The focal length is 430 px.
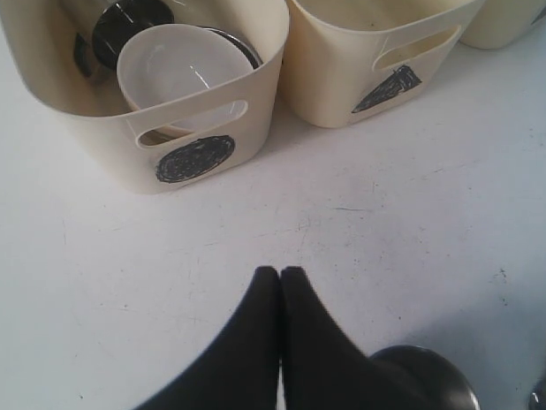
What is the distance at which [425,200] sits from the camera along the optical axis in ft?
1.342

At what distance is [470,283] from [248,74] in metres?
0.258

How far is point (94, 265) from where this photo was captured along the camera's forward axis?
0.376m

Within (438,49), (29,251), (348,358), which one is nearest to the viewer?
(348,358)

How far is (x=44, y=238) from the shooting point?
38.3 centimetres

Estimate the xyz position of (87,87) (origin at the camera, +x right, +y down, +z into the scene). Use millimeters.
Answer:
(-179, -113, 418)

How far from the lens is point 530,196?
0.414m

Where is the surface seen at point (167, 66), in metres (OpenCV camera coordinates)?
(-0.089, -0.117, 0.365)

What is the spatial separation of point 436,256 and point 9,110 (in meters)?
0.431

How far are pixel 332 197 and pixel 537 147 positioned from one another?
0.711ft

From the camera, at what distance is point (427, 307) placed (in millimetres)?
368

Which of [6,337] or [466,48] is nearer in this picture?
[6,337]

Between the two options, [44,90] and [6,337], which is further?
[6,337]

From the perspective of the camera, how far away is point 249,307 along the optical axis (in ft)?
0.309

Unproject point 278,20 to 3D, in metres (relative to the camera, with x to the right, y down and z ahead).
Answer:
(0.004, -0.133, 0.308)

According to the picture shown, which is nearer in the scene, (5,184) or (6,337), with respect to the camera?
(6,337)

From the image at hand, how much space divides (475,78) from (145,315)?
0.411 metres

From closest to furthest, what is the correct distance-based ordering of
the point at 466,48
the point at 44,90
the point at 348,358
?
the point at 348,358, the point at 44,90, the point at 466,48

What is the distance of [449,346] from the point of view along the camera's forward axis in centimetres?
35.6

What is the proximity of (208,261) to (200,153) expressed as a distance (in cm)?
9.6

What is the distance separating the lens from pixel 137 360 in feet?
1.137

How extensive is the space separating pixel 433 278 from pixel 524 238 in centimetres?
9.6

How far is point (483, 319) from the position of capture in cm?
36.5
